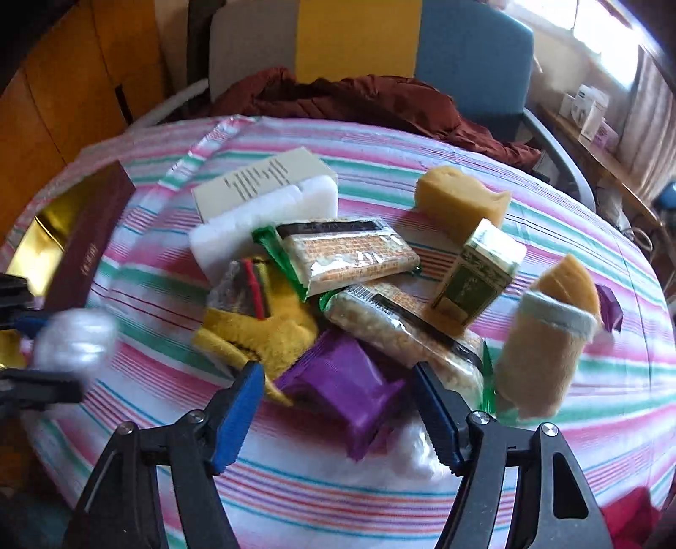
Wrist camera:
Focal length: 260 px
Input: closest to cam between the point at (270, 213) and the point at (194, 422)?
Output: point at (194, 422)
Input: Looking at this photo, what's the depth of the point at (454, 113)? I need it in cm. A rough figure will do. Number only.
Output: 35
Input: Now find how far the point at (483, 276) is from the point at (305, 411). I need it in cm. A rough figure will do. Number only.
Output: 12
